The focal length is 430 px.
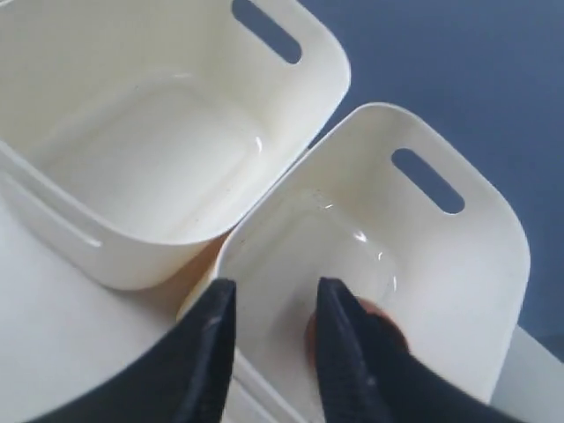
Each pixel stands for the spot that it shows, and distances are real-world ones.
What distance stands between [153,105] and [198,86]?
0.051m

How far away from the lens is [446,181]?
36.9 cm

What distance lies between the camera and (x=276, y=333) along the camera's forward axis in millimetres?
370

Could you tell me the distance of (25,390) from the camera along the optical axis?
0.929 ft

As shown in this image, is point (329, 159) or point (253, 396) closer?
point (253, 396)

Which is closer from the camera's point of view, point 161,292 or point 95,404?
point 95,404

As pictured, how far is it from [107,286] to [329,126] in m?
0.209

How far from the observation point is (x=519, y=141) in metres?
0.402

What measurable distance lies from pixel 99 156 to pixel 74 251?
0.112 metres

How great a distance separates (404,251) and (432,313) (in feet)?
0.229

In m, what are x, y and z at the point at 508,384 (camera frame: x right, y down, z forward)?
(0.238, 0.201, 0.459)

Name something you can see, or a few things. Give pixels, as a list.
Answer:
- wooden cup (388, 323)

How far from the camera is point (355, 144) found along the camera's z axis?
1.210 feet

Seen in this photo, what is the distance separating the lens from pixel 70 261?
1.068 ft

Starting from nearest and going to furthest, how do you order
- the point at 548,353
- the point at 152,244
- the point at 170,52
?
the point at 152,244, the point at 170,52, the point at 548,353

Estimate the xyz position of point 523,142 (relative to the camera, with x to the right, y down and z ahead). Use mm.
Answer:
(222, -47, 401)

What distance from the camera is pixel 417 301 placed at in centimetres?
39.9

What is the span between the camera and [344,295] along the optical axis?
10.5 cm
